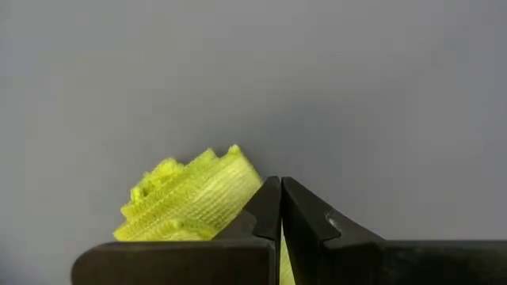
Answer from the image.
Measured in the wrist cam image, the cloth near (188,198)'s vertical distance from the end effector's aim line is 0.8 centimetres down.
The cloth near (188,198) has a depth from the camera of 11.8 centimetres.
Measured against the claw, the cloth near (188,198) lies left.
